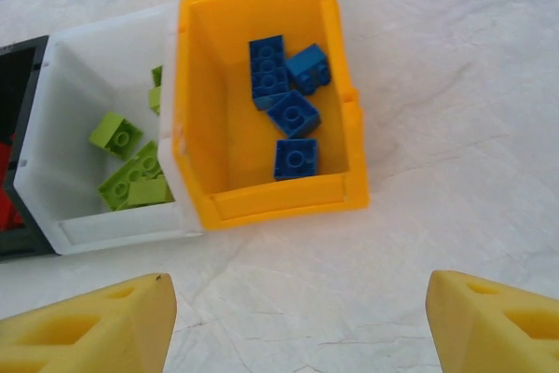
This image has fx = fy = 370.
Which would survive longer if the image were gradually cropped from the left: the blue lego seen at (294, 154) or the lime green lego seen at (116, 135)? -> The blue lego.
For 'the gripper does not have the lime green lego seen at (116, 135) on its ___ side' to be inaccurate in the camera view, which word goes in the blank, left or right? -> Left.
